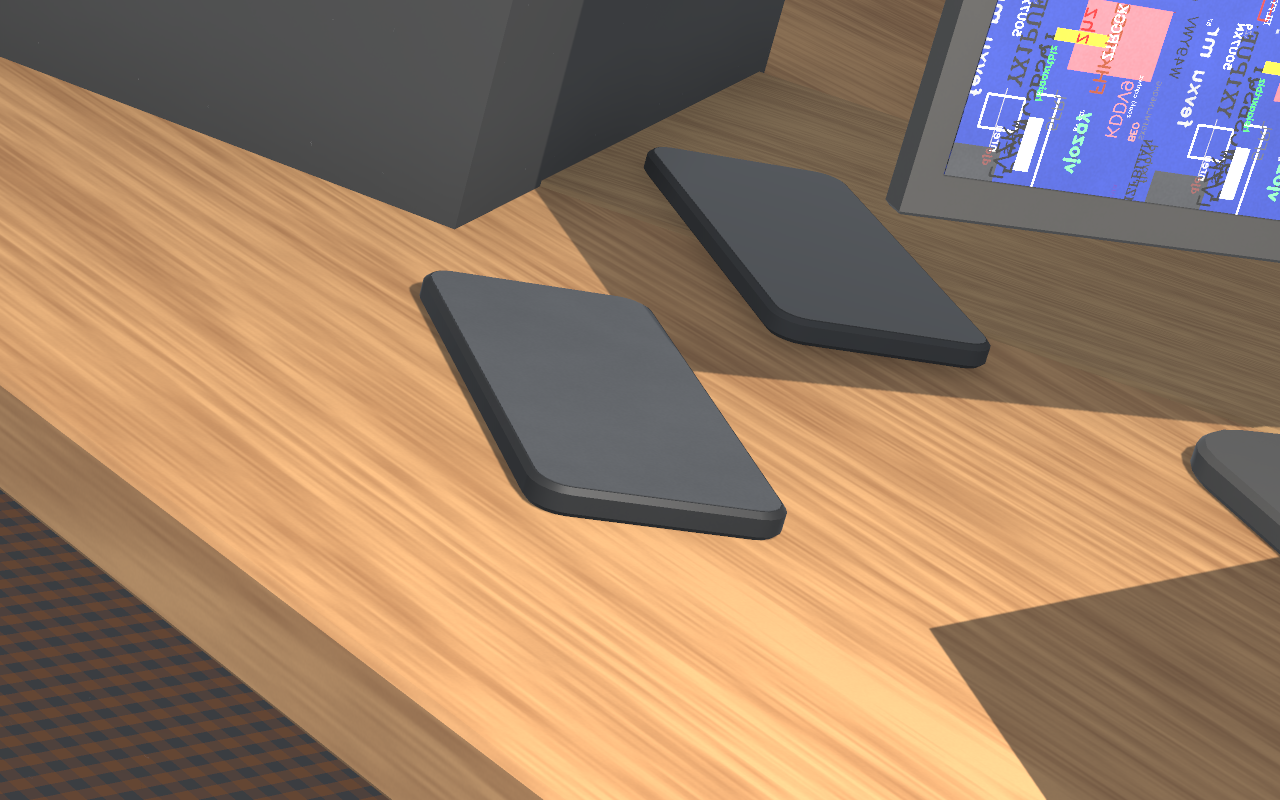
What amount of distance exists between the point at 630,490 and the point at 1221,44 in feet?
0.60

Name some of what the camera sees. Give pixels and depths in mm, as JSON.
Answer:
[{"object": "phone", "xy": [814, 259], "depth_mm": 1024}]

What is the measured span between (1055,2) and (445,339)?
205mm

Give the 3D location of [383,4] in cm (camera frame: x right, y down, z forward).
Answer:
(-7.7, -11.9, 98.1)

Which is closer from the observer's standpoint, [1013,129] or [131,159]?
[1013,129]

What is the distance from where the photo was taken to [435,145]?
0.99 metres

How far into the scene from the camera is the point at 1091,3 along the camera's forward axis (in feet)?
2.59

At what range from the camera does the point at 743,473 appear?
84.4cm

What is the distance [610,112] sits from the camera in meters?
1.10

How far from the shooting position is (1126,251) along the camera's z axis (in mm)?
1155

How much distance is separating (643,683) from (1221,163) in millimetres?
212

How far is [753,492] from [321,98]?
0.24 meters

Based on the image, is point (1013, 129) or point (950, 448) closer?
point (1013, 129)

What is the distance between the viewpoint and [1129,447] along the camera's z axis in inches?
38.09

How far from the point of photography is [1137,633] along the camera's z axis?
83.5cm

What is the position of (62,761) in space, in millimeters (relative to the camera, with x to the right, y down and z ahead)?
(-381, 239, 2144)

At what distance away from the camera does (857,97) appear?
1.26 m

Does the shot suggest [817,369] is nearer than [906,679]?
No
